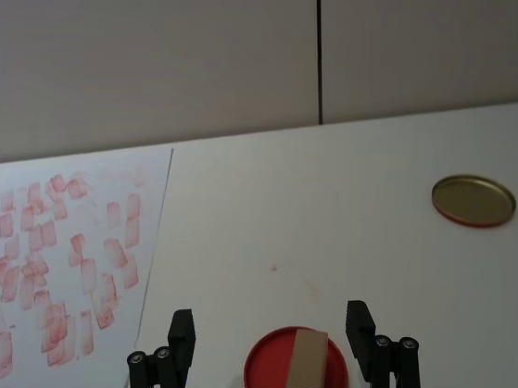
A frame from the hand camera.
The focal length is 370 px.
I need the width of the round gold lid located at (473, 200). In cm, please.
Around 6.8 cm, I'd say.
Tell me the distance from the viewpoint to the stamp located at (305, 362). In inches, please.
Maybe 8.4 in.
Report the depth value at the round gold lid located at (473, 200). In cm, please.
Depth: 32.1 cm.
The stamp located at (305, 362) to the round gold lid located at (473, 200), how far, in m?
Around 0.221 m, point to point.
